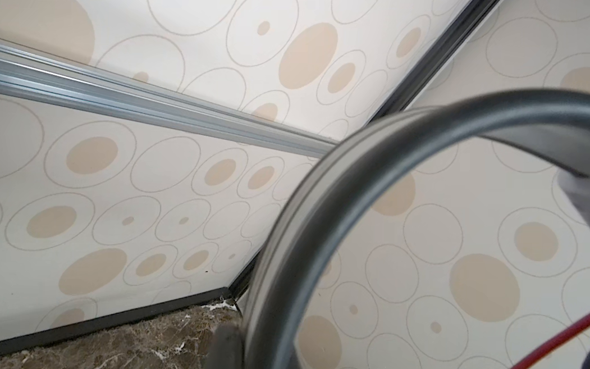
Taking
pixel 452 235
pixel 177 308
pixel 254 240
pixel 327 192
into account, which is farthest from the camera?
pixel 254 240

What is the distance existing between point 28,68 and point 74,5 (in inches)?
2.46

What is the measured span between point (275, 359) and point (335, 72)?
1.888 ft

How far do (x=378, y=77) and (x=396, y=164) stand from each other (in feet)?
2.21

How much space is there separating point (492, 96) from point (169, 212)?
583mm

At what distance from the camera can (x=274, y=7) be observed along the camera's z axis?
16.78 inches

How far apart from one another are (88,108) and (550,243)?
0.71 meters

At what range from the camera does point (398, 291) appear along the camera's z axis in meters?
0.80

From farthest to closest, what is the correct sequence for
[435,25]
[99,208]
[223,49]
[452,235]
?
[452,235] → [435,25] → [99,208] → [223,49]

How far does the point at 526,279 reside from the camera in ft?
2.30

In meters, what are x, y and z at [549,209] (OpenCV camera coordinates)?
(0.410, 0.032, 0.683)

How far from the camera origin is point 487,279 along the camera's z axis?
2.387 feet

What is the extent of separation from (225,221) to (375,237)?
1.026ft

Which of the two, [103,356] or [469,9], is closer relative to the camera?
[103,356]

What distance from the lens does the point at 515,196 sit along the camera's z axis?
0.71 metres

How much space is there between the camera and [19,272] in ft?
1.59

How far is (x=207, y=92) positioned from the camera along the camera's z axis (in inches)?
17.94

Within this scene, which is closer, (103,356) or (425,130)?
(425,130)

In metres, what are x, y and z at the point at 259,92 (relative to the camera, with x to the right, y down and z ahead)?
(-0.052, -0.123, 0.525)

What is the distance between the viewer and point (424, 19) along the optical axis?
66.5 centimetres

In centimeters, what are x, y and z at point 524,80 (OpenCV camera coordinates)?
(40.0, -17.8, 70.2)

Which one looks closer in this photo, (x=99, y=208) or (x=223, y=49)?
(x=223, y=49)

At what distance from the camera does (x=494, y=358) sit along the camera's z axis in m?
0.72
